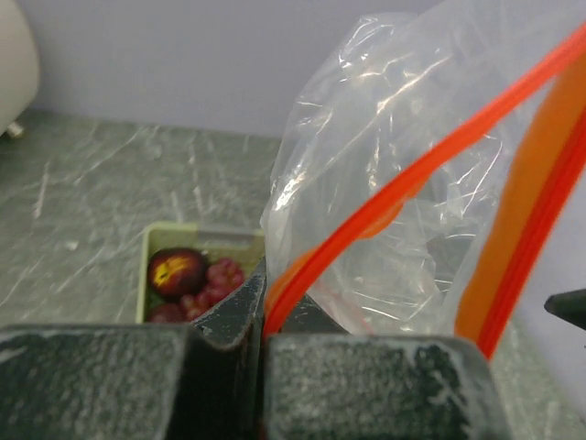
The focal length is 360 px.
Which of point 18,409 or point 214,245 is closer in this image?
point 18,409

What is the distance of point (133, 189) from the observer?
56.9 cm

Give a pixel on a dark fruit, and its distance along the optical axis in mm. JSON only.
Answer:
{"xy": [176, 272], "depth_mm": 431}

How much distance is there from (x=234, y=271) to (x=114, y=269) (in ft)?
0.54

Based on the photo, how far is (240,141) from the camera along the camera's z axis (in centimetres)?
73.2

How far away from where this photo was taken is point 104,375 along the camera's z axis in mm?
32

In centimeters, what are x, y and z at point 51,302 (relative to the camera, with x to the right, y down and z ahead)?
(-29.1, 9.6, 42.9)

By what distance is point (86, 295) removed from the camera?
1.469 ft

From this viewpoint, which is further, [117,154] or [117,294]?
[117,154]

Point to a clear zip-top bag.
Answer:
(394, 183)

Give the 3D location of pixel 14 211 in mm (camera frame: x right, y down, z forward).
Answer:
(-376, -15, 479)

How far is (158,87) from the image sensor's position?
0.62 m

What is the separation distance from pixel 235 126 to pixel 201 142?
0.281 feet

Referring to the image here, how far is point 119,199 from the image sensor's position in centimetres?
54.8

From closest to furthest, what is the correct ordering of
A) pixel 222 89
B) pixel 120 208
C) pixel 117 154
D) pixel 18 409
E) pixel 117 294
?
pixel 18 409
pixel 117 294
pixel 120 208
pixel 117 154
pixel 222 89

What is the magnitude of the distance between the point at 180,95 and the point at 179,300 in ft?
1.28

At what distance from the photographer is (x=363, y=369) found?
0.105ft

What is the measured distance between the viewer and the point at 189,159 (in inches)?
25.56

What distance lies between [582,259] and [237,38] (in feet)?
2.39
